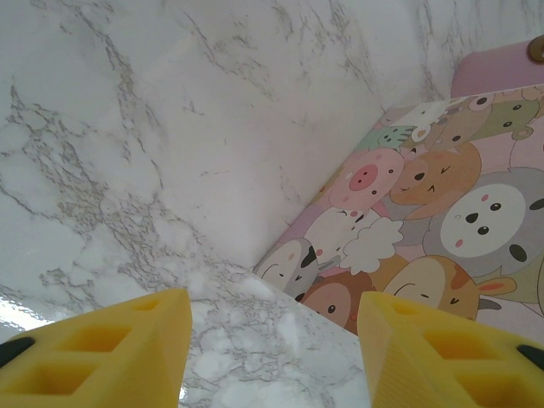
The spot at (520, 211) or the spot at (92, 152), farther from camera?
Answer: spot at (92, 152)
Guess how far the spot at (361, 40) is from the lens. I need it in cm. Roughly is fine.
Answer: 30
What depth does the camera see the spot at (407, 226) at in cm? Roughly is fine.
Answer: 21
